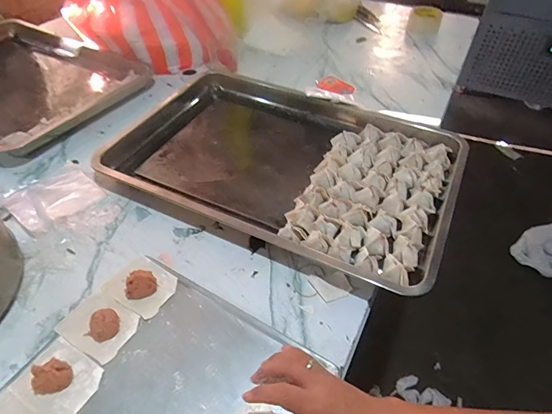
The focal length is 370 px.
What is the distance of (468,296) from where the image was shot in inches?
54.96

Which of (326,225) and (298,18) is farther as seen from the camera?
(298,18)

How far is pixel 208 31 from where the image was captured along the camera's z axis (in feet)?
2.996

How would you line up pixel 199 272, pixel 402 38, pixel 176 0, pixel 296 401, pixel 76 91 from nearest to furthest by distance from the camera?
1. pixel 296 401
2. pixel 199 272
3. pixel 76 91
4. pixel 176 0
5. pixel 402 38

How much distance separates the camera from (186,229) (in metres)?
0.593

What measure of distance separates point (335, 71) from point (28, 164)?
2.444 feet

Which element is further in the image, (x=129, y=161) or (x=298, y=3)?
(x=298, y=3)

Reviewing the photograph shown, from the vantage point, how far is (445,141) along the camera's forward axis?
2.250 ft

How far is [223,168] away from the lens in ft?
2.257

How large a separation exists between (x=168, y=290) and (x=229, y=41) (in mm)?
758

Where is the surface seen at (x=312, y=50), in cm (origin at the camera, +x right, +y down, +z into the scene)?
(10.4, -44.6, 104.5)

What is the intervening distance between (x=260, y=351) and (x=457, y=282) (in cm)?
120.0

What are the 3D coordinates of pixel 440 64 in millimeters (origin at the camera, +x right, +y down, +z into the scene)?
(433, -375, 966)

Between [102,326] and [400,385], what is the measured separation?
35.97 inches

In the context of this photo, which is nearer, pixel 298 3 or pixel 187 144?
pixel 187 144

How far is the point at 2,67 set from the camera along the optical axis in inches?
39.65

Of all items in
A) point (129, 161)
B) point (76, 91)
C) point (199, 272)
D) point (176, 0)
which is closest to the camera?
point (199, 272)

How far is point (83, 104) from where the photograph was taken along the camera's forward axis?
810 millimetres

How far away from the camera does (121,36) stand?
880 millimetres

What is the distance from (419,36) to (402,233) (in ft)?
2.635

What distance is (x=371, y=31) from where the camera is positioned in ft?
3.737

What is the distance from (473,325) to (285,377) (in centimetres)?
127.4

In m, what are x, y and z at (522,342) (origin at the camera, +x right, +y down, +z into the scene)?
(0.891, 0.490, 1.328)
